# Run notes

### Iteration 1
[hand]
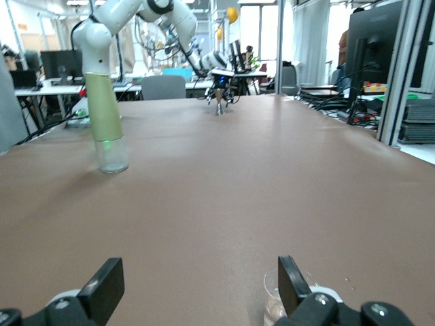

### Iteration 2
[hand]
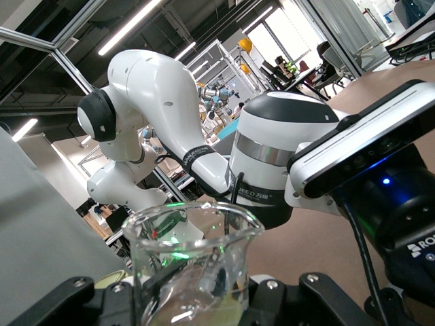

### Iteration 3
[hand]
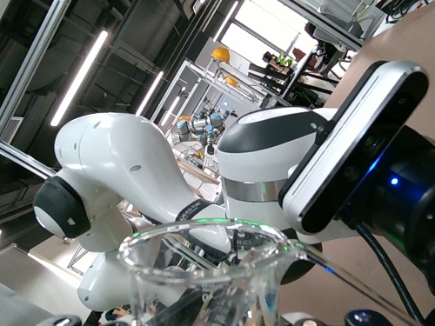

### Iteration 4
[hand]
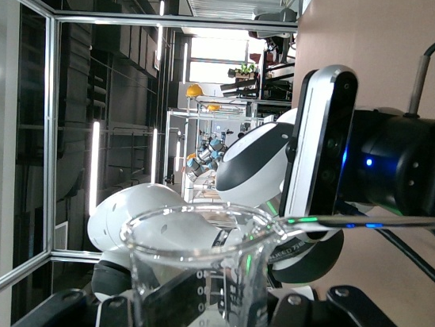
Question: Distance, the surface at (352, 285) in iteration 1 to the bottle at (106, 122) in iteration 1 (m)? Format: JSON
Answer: {"estimate_m": 0.566}

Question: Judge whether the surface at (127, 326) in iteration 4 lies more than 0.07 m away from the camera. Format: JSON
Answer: {"estimate": true}

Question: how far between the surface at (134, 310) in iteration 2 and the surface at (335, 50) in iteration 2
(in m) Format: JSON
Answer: {"estimate_m": 1.498}

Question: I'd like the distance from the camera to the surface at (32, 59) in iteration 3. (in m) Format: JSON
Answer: {"estimate_m": 1.429}

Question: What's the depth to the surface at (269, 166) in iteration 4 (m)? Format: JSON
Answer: {"estimate_m": 0.280}

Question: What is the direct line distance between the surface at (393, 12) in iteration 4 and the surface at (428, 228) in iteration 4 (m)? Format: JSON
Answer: {"estimate_m": 0.482}

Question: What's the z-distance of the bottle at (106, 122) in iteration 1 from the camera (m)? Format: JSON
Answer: {"estimate_m": 0.603}

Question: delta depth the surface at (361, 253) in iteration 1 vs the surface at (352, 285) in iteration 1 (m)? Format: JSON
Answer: {"estimate_m": 0.049}

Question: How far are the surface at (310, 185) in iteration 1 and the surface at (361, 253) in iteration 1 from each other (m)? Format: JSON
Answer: {"estimate_m": 0.213}

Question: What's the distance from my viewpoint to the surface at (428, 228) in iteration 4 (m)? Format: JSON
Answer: {"estimate_m": 0.166}

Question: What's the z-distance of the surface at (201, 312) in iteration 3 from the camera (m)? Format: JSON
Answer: {"estimate_m": 0.112}

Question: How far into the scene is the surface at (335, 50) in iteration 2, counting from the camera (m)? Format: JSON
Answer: {"estimate_m": 1.308}

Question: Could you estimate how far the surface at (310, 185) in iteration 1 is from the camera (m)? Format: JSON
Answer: {"estimate_m": 0.565}

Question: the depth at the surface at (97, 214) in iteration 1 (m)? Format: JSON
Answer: {"estimate_m": 0.480}

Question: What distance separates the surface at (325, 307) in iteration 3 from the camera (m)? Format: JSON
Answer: {"estimate_m": 0.528}

